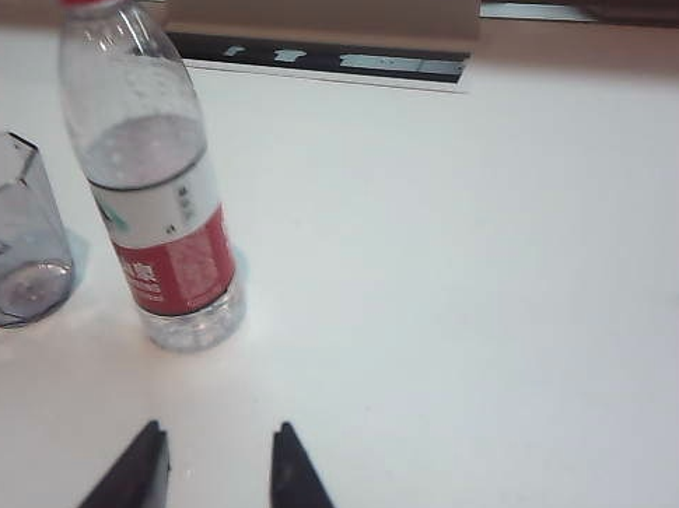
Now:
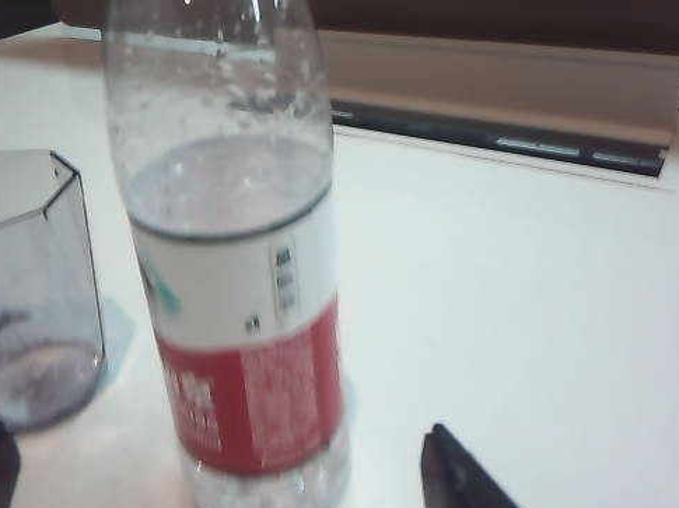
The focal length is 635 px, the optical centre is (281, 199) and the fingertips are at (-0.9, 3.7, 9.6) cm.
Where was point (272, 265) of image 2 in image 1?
[177, 197]
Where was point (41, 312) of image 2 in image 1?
[24, 244]
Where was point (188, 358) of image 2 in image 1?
[135, 254]
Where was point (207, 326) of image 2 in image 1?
[145, 235]
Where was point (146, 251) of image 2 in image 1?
[101, 198]
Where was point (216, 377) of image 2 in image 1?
[154, 261]
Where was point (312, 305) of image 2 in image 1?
[205, 214]
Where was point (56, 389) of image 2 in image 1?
[45, 291]
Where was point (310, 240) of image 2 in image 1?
[198, 178]
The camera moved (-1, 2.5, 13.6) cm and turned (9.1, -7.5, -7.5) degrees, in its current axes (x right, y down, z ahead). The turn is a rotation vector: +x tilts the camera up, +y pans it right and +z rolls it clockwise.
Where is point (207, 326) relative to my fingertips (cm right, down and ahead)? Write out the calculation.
Same point in image 1: (145, 235)
Lens distortion: small, but the shift is too small to rely on once the turn is undone
Estimated depth ≈ 17.5 cm
Right of the camera = (x - centre x) * depth / focal length = (207 - 281) * 17.5 / 635 = -2.0 cm
Down from the camera = (y - centre y) * depth / focal length = (326 - 199) * 17.5 / 635 = 3.5 cm
From the fingertips = (right, down, depth) - fingertips = (-2.0, 3.5, 17.5) - (-0.9, 3.7, 9.6) = (-1.1, -0.2, 7.9) cm
Would the fingertips close on that exact spot? no
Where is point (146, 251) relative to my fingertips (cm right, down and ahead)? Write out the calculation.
Same point in image 1: (101, 198)
Lens distortion: small, but the shift is too small to rely on once the turn is undone
Estimated depth ≈ 17.3 cm
Right of the camera = (x - centre x) * depth / focal length = (146 - 281) * 17.3 / 635 = -3.7 cm
Down from the camera = (y - centre y) * depth / focal length = (251 - 199) * 17.3 / 635 = 1.4 cm
From the fingertips = (right, down, depth) - fingertips = (-3.7, 1.4, 17.3) - (-0.9, 3.7, 9.6) = (-2.8, -2.3, 7.7) cm
Would the fingertips close on that exact spot? no
